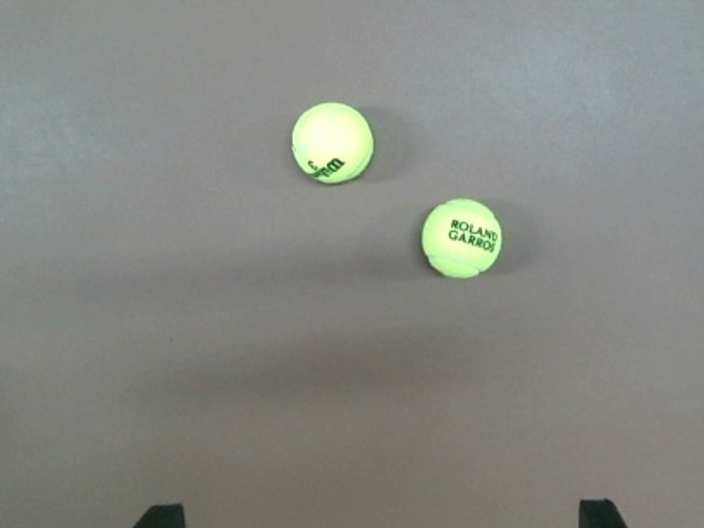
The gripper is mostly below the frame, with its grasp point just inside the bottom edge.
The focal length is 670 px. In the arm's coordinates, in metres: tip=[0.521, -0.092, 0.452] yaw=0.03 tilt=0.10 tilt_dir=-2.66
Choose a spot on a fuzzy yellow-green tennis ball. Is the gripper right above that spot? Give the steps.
Fuzzy yellow-green tennis ball: pixel (463, 238)
Going straight down, the gripper lands at: (451, 266)
Offset right in the picture ≈ 0.011 m
Offset up in the picture ≈ 0.024 m
Picture right, in the arm's axes = (cos(yaw), sin(yaw)) = (cos(0.03), sin(0.03)) = (1.000, 0.030)
Picture up, in the arm's axes = (-sin(yaw), cos(yaw)) = (-0.030, 1.000)
Move = offset right × picture right + offset up × picture up = 0.011 × (1.000, 0.030) + 0.024 × (-0.030, 1.000) = (0.010, 0.024) m
Target = tip + move = (0.521, -0.092) + (0.010, 0.024) = (0.531, -0.068) m
Length of the move = √(0.010² + 0.024²) = 0.026 m
Lined up (within 0.02 m)? 0.026 ≥ 0.02, so no
